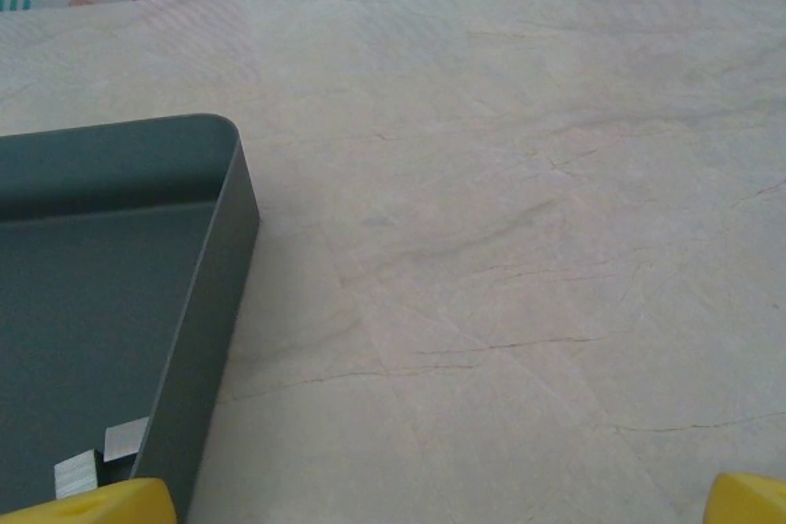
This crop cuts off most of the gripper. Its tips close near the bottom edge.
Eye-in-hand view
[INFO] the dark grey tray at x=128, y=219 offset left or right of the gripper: 14.2 cm left
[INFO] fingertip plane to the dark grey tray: 17.1 cm
